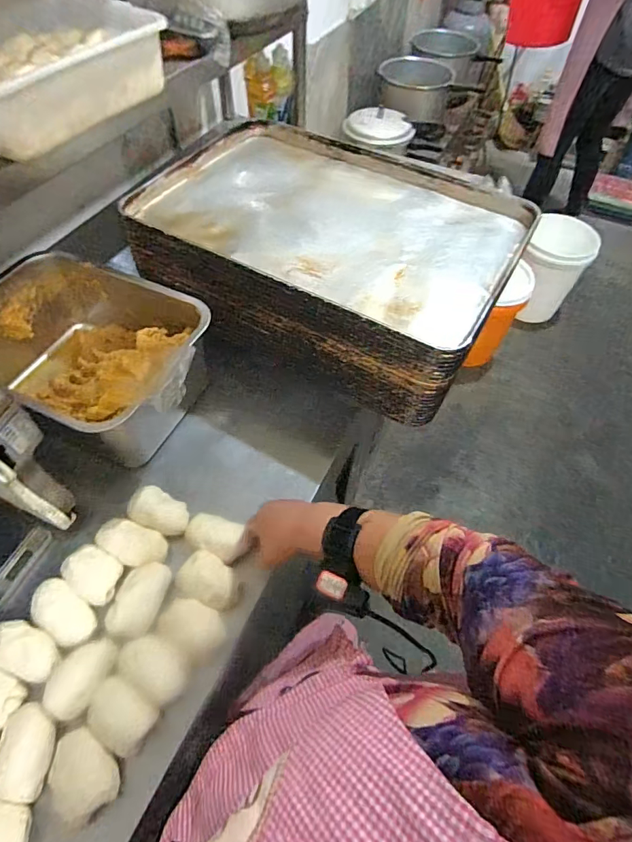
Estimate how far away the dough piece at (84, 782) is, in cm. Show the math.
Edge pixels: (59, 740), (111, 802)
True size ≈ 8.6 cm
Size in the image = sqrt((111 - 59)^2 + (802 - 740)^2) = 81 px
Focal length ≈ 450 px
Distance = focal length * true size / size in the image = 450 * 8.6 / 81 = 47.8 cm
